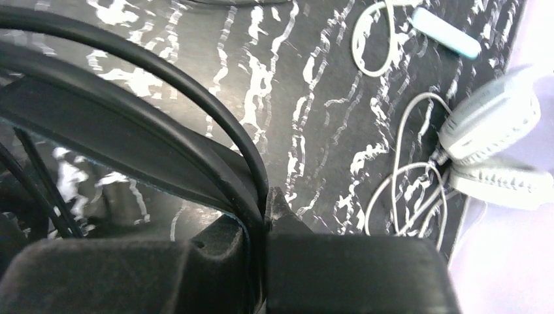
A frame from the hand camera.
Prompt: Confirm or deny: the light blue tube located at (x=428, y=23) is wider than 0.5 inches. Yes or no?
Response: yes

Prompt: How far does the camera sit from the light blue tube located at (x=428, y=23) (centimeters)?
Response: 35.3 centimeters

